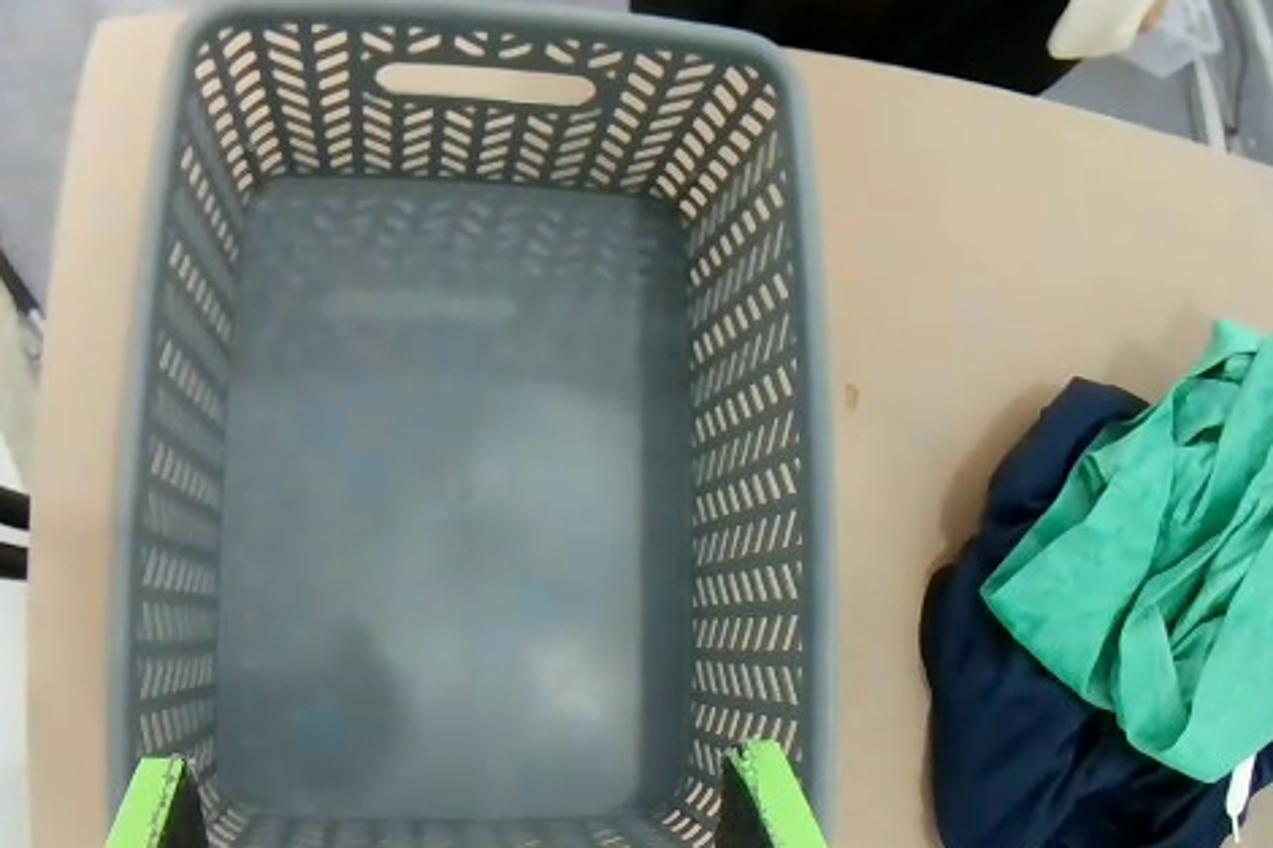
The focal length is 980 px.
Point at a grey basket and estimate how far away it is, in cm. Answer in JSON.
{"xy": [475, 559], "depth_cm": 41.4}
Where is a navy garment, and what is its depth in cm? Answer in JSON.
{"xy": [1036, 770], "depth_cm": 39.4}
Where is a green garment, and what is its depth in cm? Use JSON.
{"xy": [1198, 586], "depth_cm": 37.2}
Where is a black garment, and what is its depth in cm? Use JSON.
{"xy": [973, 17], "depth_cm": 60.4}
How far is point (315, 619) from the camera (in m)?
0.40
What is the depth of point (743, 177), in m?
0.37
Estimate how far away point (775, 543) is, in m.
0.34
